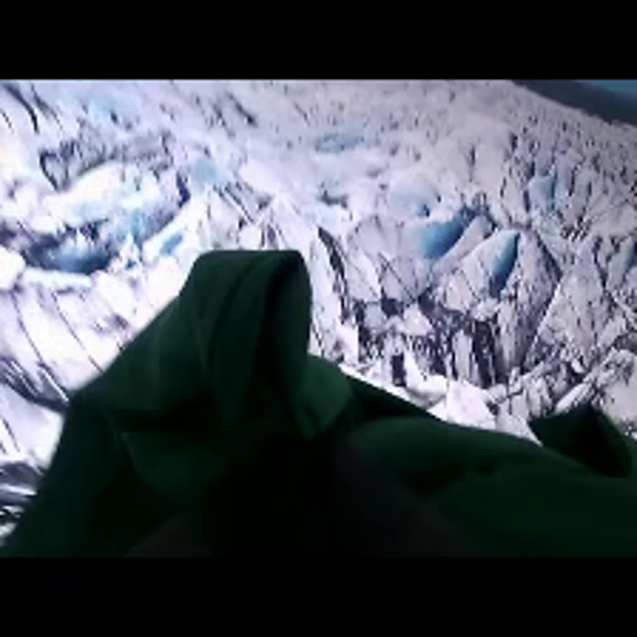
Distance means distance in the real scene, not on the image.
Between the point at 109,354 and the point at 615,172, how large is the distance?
398 millimetres

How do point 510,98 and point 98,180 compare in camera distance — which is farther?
point 510,98

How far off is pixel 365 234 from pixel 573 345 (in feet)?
0.540

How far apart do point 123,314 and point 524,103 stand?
1.098ft

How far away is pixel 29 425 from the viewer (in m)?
0.328

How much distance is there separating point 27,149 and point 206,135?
0.330 feet

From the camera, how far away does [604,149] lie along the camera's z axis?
0.518m

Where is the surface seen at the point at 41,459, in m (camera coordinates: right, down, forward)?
(-0.123, 0.062, 0.327)

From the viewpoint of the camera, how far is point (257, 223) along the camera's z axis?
40.1 centimetres

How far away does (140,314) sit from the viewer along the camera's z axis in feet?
1.190

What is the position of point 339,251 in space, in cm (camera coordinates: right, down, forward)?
(2.5, -4.8, 41.6)

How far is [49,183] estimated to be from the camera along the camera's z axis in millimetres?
366

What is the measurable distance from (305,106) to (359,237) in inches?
3.62

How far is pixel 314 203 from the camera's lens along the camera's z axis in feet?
1.372

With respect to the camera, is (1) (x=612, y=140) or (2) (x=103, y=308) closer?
(2) (x=103, y=308)

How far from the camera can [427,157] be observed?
0.458 metres

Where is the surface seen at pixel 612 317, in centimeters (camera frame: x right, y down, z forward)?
(22.2, -0.9, 48.2)

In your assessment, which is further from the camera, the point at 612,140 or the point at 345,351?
the point at 612,140

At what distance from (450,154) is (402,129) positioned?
0.126 ft

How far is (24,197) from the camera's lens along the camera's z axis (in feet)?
1.178

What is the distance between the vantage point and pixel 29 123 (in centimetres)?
37.1
